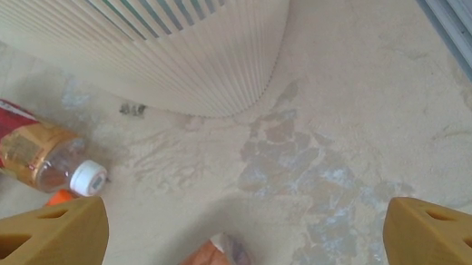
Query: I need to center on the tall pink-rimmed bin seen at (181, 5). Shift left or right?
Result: left
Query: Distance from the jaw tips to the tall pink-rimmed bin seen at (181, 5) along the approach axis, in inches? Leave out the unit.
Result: 3.1
